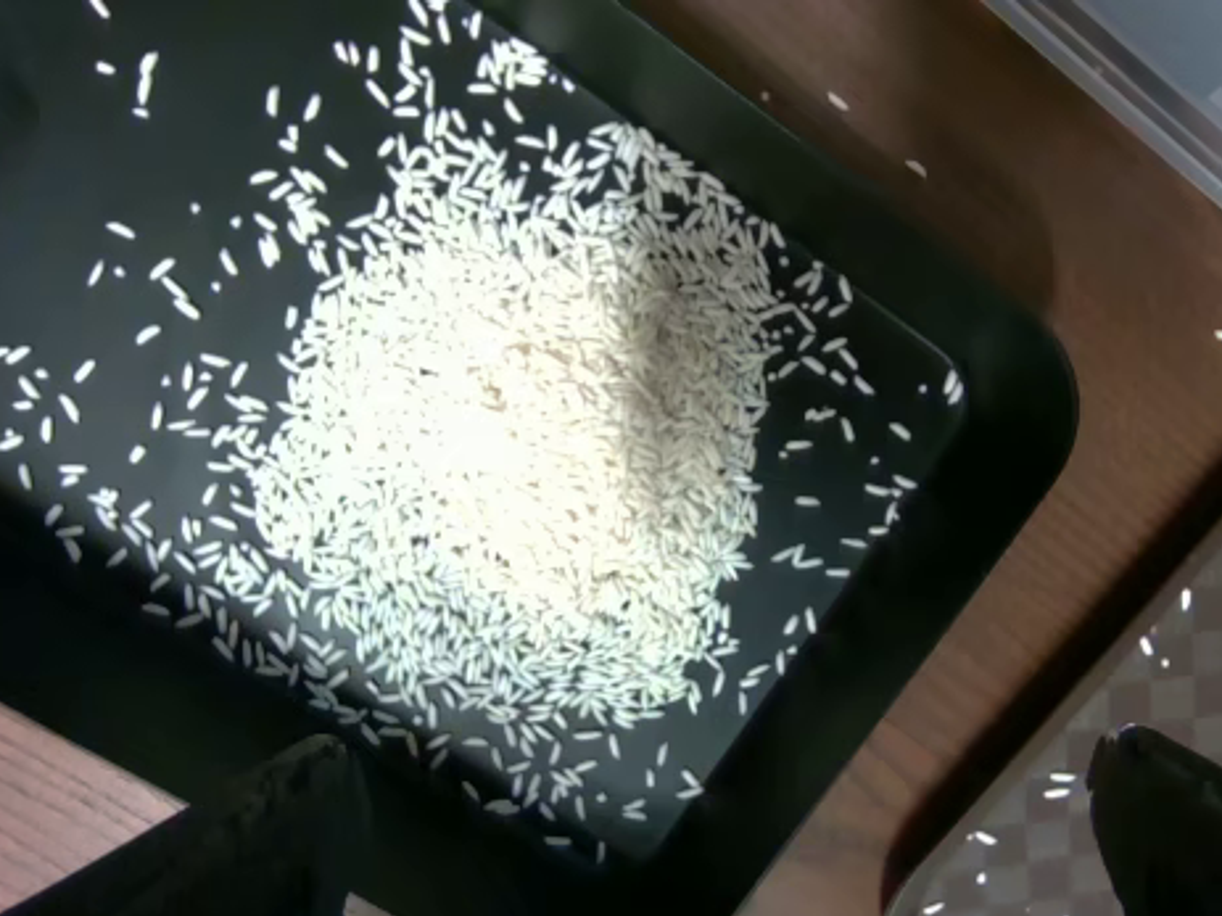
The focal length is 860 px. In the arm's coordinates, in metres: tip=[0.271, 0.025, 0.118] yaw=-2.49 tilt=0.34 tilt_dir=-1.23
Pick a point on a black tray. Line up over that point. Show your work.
Black tray: at (19, 621)
Spot straight below the gripper: (667, 546)
Offset right in the image ≈ -0.148 m
Offset up in the image ≈ -0.013 m
Image right, in the arm's axes = (cos(yaw), sin(yaw)) = (cos(-2.49), sin(-2.49)) = (-0.795, -0.606)
Image up, in the arm's axes = (-sin(yaw), cos(yaw)) = (0.606, -0.795)
Move = offset right × image right + offset up × image up = -0.148 × (-0.795, -0.606) + (-0.013) × (0.606, -0.795) = (0.110, 0.100) m
New position = tip + move = (0.271, 0.025) + (0.110, 0.100) = (0.381, 0.125) m
Distance to move = √(0.110² + 0.100²) = 0.149 m
Already lined up (within 0.02 m)? 0.149 ≥ 0.02, so no
